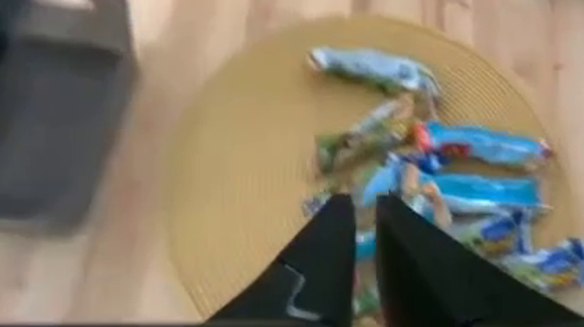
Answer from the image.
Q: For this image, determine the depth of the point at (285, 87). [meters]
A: It's about 0.472m away.
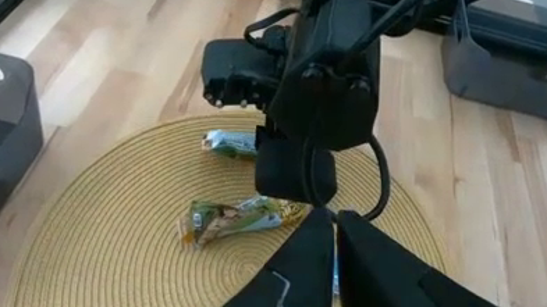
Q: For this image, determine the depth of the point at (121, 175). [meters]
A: It's about 0.421m away.
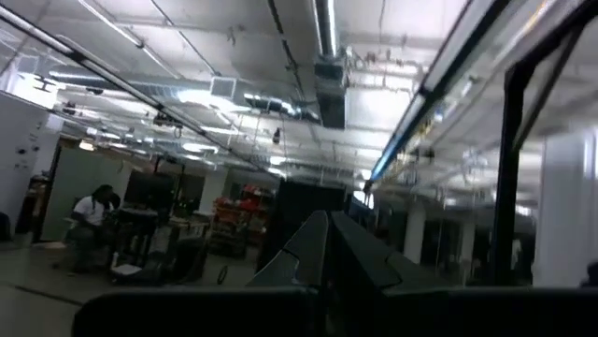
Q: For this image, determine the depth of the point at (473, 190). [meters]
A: It's about 4.232m away.
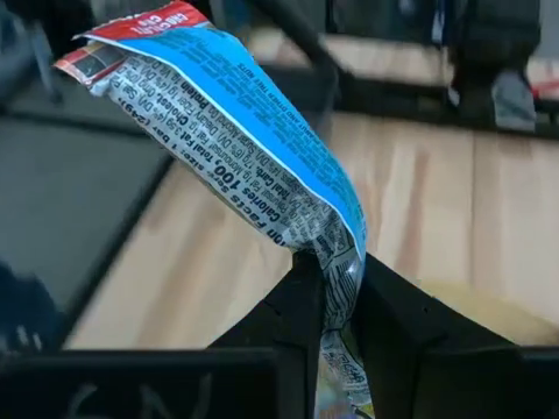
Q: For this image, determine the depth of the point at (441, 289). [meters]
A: It's about 0.368m away.
